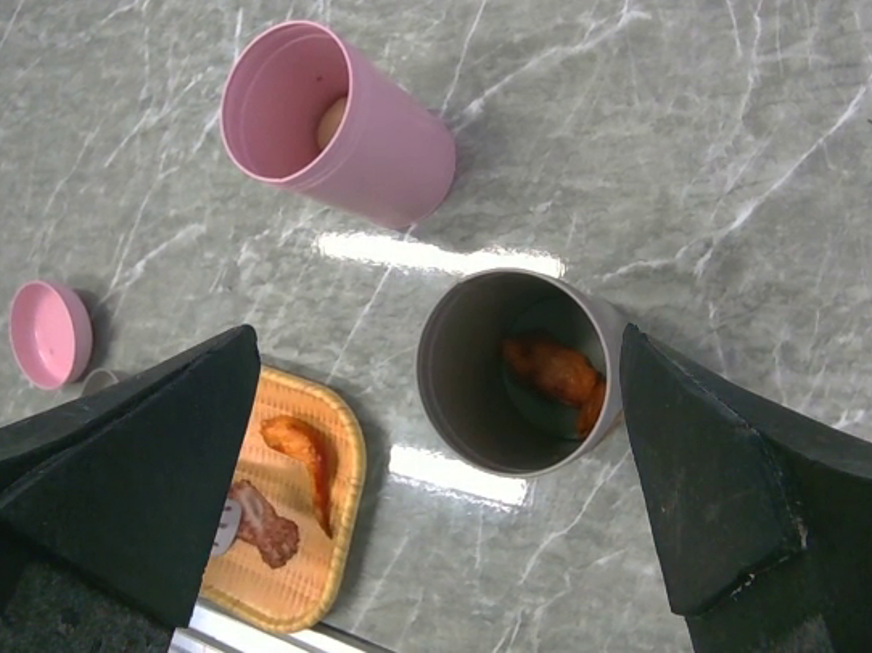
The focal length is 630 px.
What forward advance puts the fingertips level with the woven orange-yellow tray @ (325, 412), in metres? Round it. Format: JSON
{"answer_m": 0.15}
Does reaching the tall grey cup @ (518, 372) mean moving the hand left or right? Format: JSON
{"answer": "right"}
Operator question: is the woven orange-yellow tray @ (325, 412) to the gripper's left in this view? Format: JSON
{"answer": true}
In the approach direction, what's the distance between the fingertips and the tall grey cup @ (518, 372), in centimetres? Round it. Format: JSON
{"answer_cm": 15}
